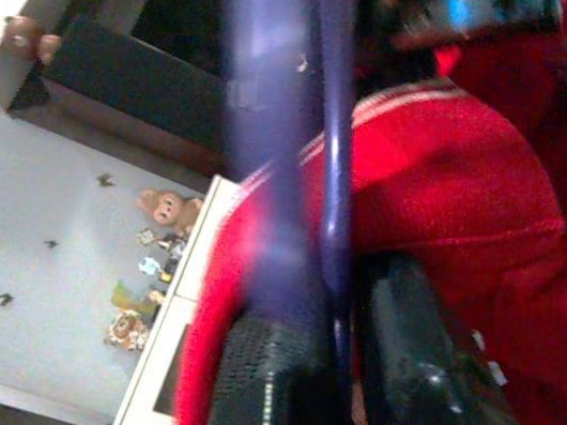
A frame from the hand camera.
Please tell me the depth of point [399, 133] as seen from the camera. Around 9.4 centimetres.
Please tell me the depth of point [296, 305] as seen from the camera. Around 6.5 centimetres.
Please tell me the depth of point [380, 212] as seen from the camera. Around 8.4 centimetres.
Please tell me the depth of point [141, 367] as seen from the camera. Around 104.5 centimetres.
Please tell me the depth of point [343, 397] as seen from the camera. Around 6.9 centimetres.
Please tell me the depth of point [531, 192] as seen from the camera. Around 9.3 centimetres.
